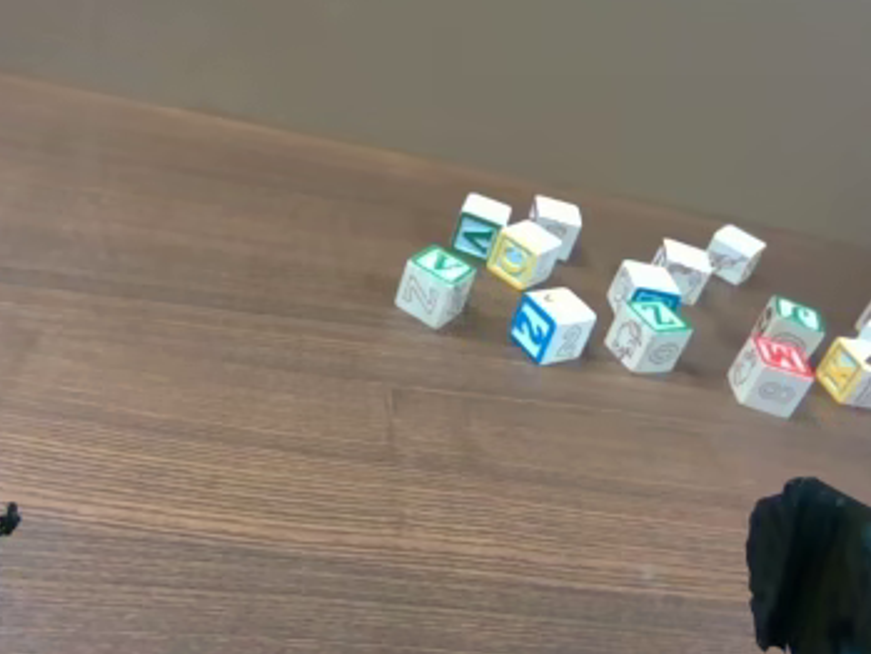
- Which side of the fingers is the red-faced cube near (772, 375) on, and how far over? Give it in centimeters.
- 21.4cm to the right.
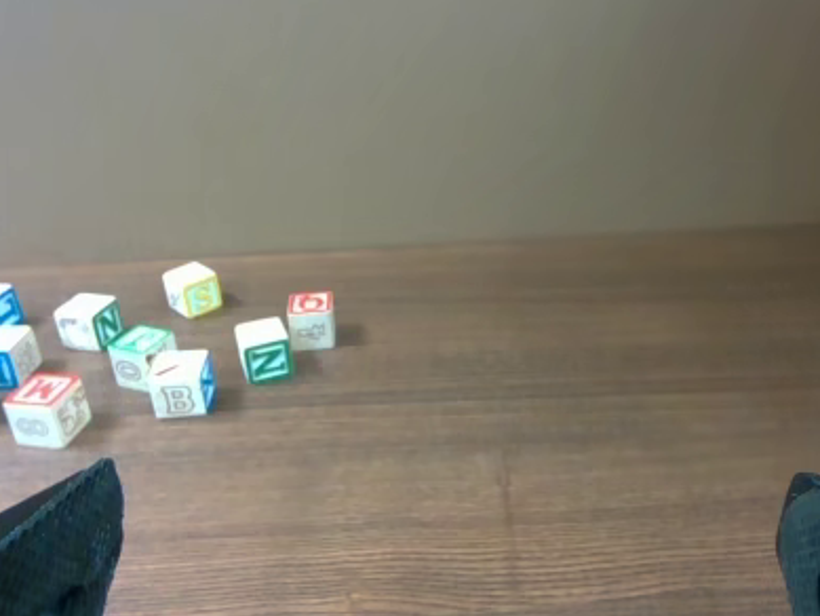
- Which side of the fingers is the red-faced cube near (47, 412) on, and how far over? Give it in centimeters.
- 22.8cm to the left.
